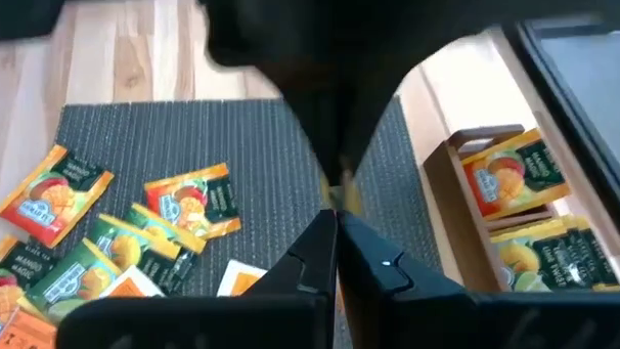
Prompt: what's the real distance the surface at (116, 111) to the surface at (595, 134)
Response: about 0.525 m

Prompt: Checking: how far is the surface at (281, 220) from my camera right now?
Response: about 0.311 m

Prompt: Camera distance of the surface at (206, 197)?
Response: about 0.309 m

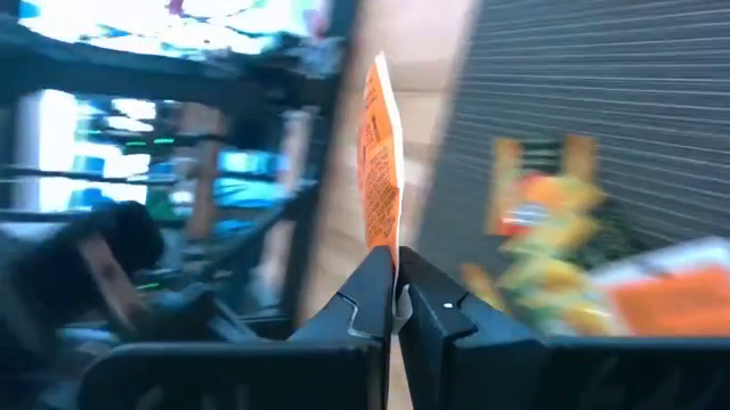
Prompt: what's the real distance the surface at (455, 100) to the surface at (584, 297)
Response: about 0.200 m

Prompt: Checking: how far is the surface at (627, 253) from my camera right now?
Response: about 0.210 m

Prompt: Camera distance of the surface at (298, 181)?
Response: about 0.566 m

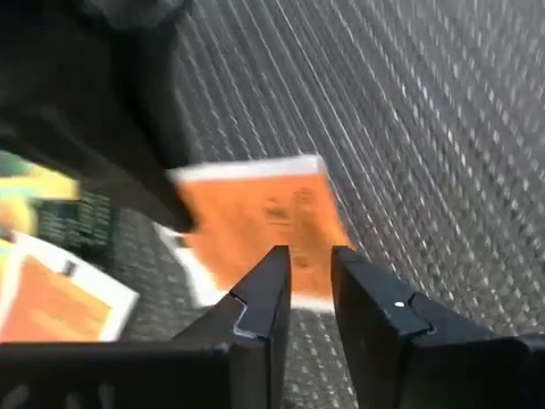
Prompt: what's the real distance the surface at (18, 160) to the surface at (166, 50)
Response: about 0.125 m

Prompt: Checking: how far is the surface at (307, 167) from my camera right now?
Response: about 0.159 m

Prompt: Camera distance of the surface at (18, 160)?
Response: about 0.197 m

